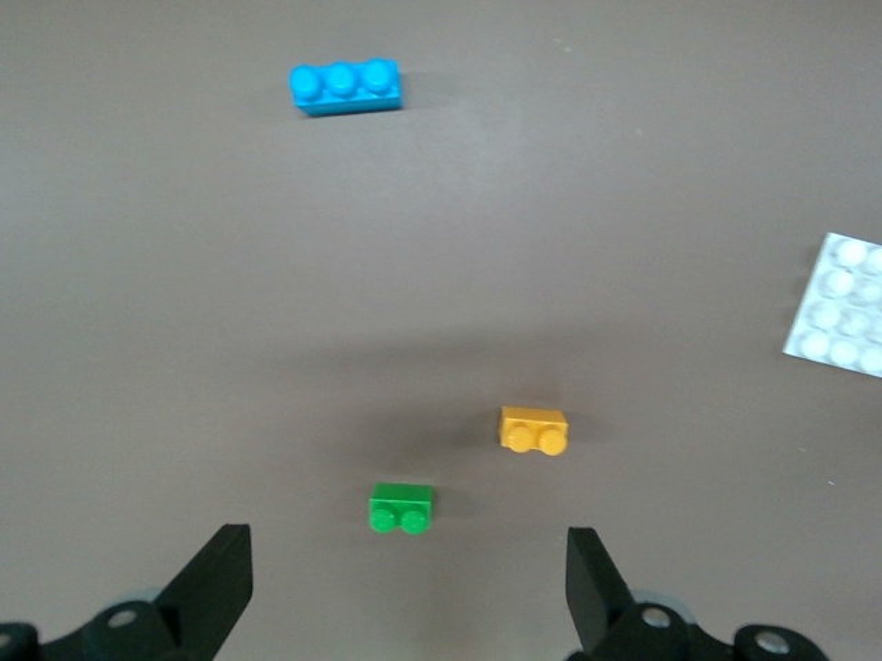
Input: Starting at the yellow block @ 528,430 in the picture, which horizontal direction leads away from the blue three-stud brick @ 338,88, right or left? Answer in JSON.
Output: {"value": "right"}
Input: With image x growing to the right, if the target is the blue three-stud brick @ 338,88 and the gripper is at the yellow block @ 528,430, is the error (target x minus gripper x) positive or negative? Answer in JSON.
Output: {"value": "negative"}
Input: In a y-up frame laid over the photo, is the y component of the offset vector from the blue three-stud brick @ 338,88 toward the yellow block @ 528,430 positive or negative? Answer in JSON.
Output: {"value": "negative"}
